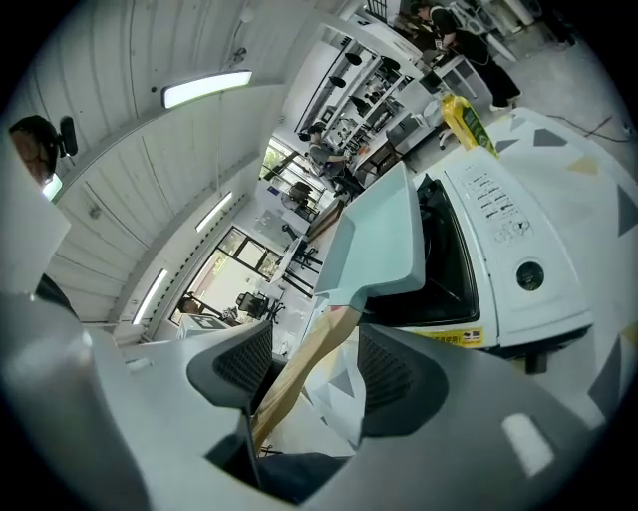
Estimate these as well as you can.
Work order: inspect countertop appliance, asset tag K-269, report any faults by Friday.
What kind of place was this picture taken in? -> An indoor workshop or lab
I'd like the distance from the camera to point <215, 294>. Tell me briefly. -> About 4.112 metres from the camera.
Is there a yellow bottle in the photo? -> Yes, there is.
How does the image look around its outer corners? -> The corners fade to black, as with a fisheye lens.
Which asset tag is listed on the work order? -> The work order lists asset tag K-269.
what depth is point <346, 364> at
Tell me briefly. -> That's 0.249 metres.
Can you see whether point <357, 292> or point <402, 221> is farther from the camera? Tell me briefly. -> Point <402, 221> is more distant.
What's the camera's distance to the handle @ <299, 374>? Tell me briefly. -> Around 0.101 metres.
